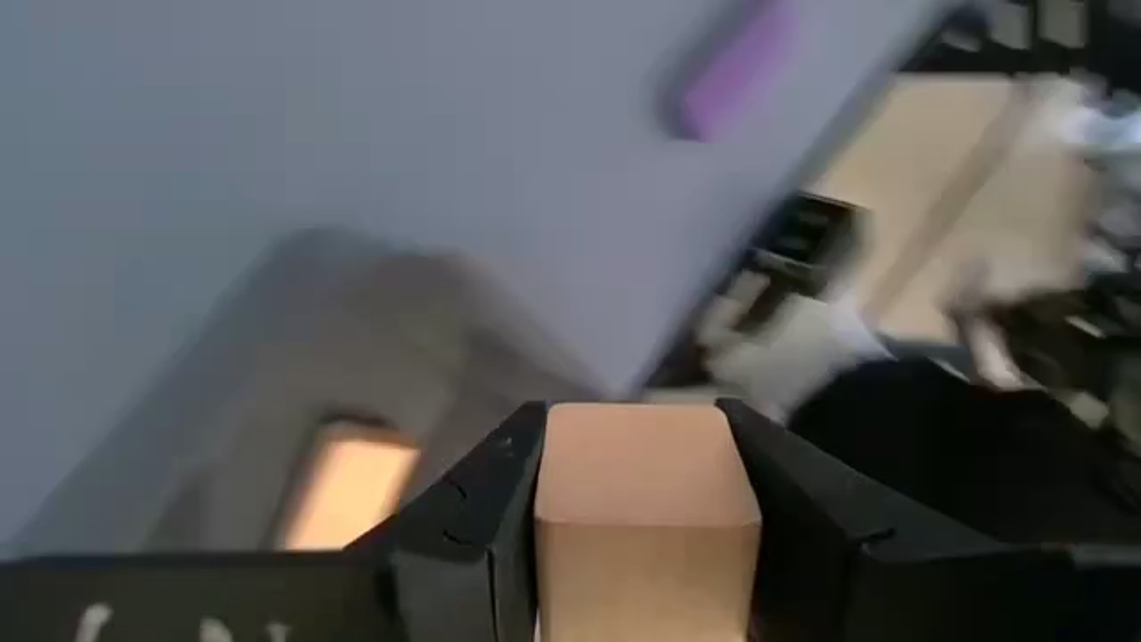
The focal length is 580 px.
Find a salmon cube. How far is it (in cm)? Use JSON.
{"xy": [646, 468], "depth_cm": 8.4}
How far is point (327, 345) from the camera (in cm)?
20.7
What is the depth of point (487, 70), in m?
0.21
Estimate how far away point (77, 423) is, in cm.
17.1
